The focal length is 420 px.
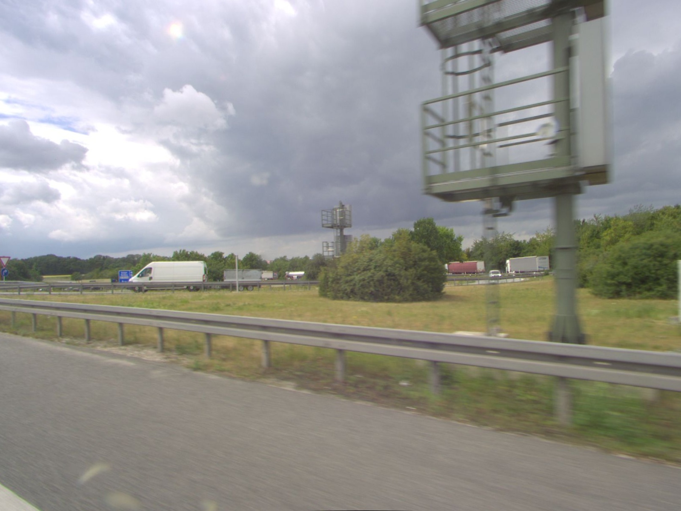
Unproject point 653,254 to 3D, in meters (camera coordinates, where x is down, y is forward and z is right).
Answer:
(-0.03, 20.03, 15.54)

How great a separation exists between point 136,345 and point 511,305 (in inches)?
630

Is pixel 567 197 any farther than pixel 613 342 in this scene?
No

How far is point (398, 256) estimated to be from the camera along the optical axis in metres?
22.8

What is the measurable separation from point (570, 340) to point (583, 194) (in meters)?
2.09

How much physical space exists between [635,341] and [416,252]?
1431 cm

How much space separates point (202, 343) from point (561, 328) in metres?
6.48

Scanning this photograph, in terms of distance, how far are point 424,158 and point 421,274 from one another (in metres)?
16.7

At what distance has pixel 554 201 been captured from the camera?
17.8 feet

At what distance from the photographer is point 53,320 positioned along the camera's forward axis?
1219cm

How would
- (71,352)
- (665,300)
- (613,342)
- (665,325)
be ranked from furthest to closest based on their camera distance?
(665,300), (665,325), (613,342), (71,352)

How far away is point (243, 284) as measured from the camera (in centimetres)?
3588

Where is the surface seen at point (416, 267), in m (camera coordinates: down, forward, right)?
(0.63, 22.10, 4.07)

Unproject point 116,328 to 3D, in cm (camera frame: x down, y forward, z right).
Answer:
(170, 1025, -534)

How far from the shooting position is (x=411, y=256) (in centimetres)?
2273

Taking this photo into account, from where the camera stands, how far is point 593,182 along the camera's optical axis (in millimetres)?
5642

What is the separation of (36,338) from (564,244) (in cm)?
1041

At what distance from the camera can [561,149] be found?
5370mm

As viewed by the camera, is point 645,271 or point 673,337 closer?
point 673,337

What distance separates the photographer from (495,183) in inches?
206

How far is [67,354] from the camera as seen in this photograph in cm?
745

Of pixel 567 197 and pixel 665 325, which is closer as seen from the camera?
pixel 567 197

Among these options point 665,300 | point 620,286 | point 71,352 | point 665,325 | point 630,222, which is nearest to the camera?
point 71,352
